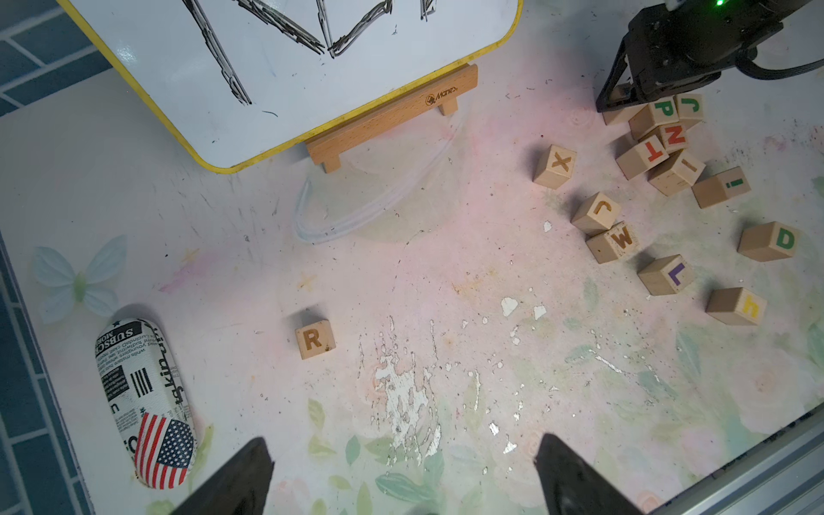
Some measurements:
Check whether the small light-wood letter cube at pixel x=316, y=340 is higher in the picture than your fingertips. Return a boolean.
true

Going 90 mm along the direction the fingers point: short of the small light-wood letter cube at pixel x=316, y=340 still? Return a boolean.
true

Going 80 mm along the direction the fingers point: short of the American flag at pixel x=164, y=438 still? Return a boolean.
true

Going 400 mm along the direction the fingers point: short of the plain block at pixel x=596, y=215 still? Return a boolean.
false

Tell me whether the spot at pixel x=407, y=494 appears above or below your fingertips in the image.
below

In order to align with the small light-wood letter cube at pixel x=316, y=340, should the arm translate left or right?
left

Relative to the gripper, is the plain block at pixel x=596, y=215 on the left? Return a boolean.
false

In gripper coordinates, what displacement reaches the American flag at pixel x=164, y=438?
22.6 cm left, 16.5 cm down and 11.7 cm forward

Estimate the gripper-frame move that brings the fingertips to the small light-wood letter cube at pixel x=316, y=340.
8.7 cm left, 9.7 cm down and 16.9 cm forward

